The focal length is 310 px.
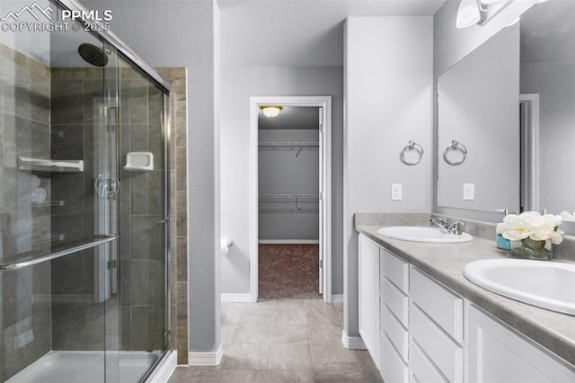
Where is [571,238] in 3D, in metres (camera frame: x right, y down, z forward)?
(1.09, 0.18, 1.18)

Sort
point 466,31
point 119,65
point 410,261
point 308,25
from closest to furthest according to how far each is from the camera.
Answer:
point 410,261, point 119,65, point 466,31, point 308,25

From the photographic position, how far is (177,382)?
1.86 m

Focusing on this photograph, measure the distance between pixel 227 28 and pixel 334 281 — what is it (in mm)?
2512

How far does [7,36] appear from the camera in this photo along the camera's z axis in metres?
1.32

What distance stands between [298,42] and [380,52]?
2.42ft

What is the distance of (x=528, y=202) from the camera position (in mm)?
1414

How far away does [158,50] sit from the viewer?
2051 mm

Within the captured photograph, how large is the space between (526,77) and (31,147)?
2.26 metres

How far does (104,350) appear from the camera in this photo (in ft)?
4.85

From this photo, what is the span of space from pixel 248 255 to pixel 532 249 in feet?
7.87

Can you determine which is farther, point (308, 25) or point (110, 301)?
point (308, 25)

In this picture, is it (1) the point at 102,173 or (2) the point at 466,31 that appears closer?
(1) the point at 102,173

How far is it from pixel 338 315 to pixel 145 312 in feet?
5.62

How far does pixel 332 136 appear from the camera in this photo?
10.2ft

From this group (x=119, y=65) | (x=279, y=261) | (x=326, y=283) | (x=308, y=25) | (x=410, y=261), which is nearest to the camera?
(x=410, y=261)

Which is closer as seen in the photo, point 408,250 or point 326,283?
point 408,250

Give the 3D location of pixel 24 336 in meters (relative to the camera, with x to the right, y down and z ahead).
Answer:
(-1.25, 0.69, 1.47)

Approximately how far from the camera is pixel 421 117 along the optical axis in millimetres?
2229

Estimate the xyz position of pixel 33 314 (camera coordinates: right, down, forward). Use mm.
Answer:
(-1223, 591, 1484)

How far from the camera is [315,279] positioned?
3922 mm

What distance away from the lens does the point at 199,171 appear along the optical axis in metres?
2.04

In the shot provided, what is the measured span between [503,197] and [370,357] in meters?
1.36
